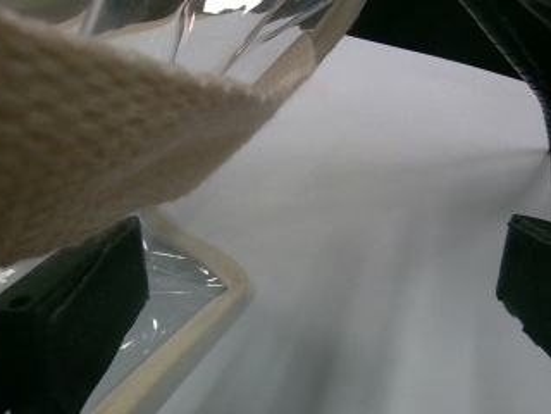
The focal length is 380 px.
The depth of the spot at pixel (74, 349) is 7.2 centimetres.
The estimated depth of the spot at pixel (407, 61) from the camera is 50.4 centimetres.
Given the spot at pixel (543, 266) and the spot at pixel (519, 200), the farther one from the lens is the spot at pixel (519, 200).
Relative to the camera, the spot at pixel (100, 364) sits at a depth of 8.2 centimetres.
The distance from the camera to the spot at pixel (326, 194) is 24.4 centimetres.
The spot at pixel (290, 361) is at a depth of 15.0 centimetres.
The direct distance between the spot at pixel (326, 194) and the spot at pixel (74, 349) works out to 19.0 centimetres.
